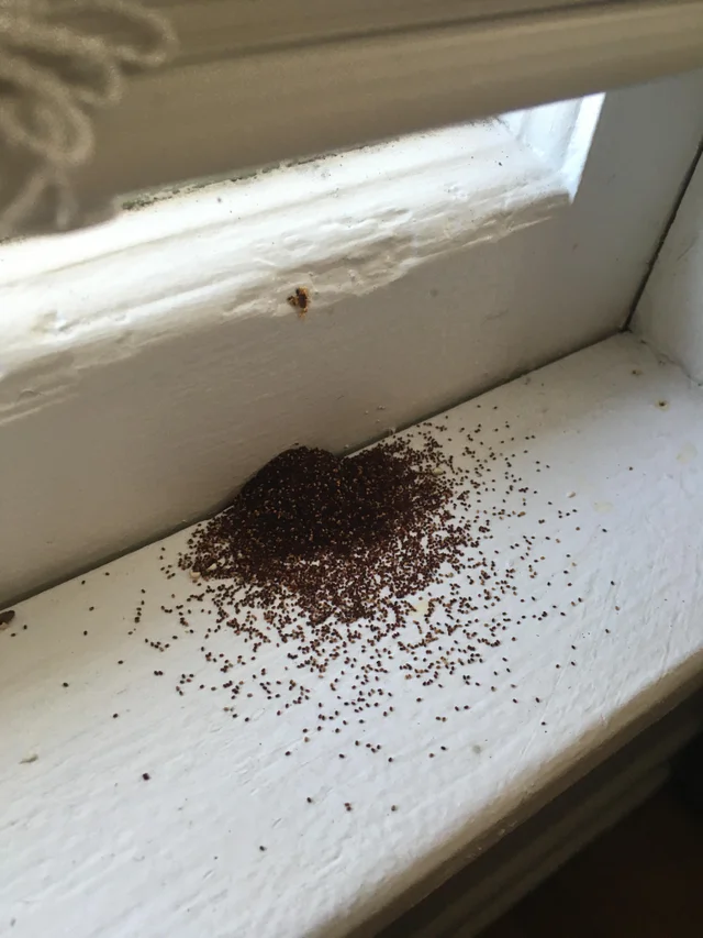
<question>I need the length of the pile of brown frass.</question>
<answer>About 4.5 centimetres.</answer>
